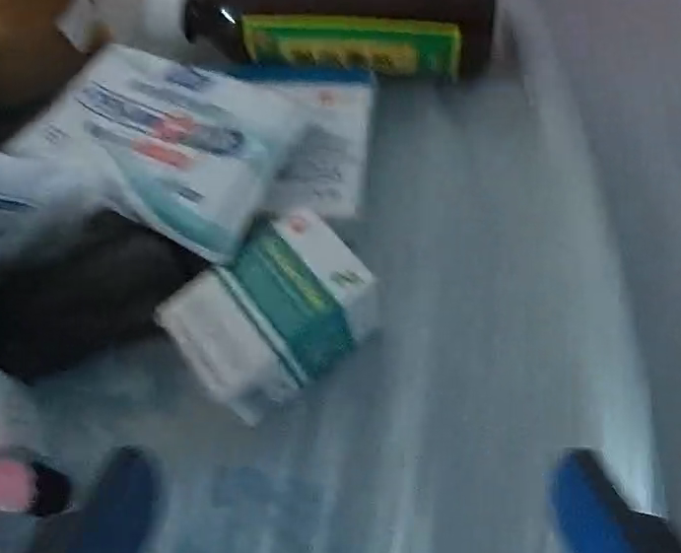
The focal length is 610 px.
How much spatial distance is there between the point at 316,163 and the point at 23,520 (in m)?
0.164

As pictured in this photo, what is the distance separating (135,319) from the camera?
0.624ft

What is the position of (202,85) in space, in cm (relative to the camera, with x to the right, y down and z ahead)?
(-5.1, -7.1, 21.4)

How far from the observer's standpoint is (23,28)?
20.6 cm

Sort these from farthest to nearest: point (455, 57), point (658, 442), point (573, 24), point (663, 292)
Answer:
point (573, 24) → point (455, 57) → point (663, 292) → point (658, 442)

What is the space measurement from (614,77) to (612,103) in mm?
17

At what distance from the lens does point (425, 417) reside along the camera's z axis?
0.187 m

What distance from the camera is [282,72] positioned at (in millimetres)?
229

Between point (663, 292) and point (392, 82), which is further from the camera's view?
point (392, 82)

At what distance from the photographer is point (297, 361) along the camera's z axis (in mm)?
175

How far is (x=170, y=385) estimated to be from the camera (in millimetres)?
199

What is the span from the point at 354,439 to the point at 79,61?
0.189 m

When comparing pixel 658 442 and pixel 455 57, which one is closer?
pixel 658 442

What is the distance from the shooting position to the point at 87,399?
0.198 m

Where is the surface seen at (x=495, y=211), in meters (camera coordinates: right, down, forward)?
(0.056, -0.024, 0.214)

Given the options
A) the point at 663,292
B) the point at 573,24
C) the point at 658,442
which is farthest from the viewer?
the point at 573,24

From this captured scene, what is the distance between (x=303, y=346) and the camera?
171 millimetres

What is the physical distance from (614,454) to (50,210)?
0.197m

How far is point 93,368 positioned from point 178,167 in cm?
7.8

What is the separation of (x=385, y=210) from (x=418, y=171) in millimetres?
21

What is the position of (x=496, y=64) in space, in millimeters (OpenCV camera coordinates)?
(65, -90, 241)

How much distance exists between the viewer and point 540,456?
17.7 centimetres

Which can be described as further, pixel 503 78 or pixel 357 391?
pixel 503 78
